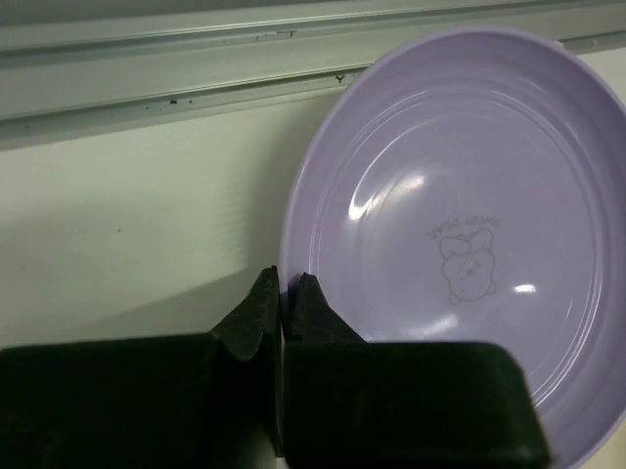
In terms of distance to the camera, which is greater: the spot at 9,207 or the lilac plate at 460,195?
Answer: the lilac plate at 460,195
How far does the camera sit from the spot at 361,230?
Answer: 160 millimetres
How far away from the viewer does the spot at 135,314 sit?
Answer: 144 millimetres
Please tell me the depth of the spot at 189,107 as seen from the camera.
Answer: 159 millimetres
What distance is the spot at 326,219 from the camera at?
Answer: 154 millimetres
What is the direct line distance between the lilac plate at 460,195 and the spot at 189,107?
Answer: 123 millimetres
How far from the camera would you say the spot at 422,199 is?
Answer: 166 millimetres
